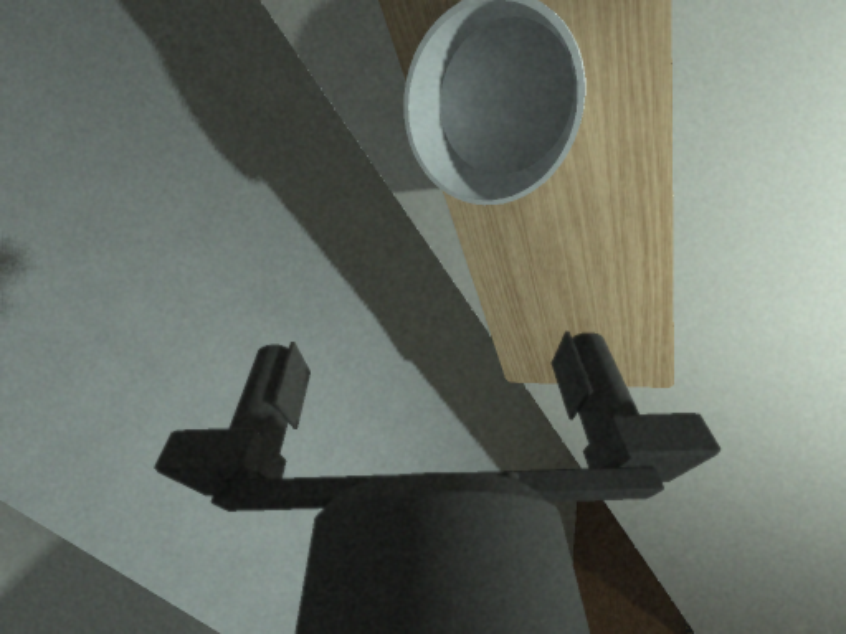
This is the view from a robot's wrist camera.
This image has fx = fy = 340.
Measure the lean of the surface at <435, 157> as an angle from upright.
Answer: 4°
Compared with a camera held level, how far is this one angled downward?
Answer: 45°
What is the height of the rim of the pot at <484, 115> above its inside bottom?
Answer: 5.9 centimetres
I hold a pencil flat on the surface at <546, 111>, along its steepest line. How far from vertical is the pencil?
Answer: 90°
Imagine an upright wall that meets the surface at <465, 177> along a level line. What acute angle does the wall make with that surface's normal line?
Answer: 82°
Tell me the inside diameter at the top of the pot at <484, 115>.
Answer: 13.5 centimetres
